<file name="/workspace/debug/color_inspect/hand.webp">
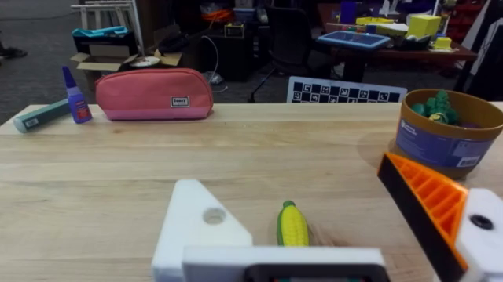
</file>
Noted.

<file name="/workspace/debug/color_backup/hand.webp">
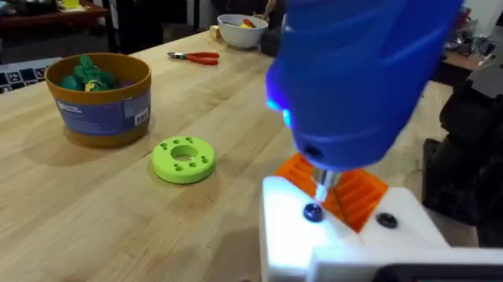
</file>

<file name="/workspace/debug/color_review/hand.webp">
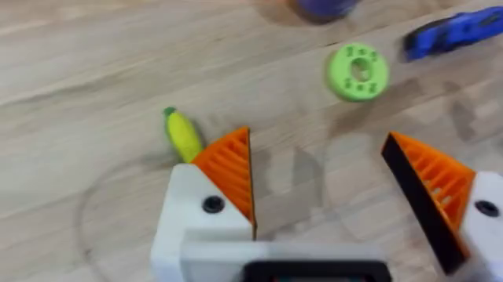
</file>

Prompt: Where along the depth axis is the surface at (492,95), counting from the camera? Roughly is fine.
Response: 499 mm.

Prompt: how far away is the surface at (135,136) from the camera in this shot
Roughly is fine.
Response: 395 mm.

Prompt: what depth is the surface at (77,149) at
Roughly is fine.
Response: 380 mm.

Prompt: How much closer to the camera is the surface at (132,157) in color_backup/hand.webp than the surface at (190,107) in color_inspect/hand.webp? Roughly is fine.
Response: 179 mm.

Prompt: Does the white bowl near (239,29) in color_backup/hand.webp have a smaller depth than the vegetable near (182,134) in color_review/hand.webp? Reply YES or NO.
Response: NO.

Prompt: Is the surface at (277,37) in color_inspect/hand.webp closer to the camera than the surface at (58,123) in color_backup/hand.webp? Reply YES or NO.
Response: NO.

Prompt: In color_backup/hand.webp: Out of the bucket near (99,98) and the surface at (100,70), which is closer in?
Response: The bucket near (99,98).

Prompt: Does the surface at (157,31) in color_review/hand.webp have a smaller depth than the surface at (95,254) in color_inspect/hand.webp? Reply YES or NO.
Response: NO.

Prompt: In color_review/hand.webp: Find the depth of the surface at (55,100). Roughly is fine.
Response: 390 mm.

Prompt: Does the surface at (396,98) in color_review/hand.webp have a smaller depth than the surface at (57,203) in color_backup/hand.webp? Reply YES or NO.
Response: NO.

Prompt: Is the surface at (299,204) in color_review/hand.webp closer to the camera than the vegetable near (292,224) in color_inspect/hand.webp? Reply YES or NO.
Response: NO.

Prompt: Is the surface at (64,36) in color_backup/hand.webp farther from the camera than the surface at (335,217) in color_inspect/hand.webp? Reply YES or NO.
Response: YES.

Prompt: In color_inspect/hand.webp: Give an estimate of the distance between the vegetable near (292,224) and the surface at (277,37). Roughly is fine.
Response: 2189 mm.

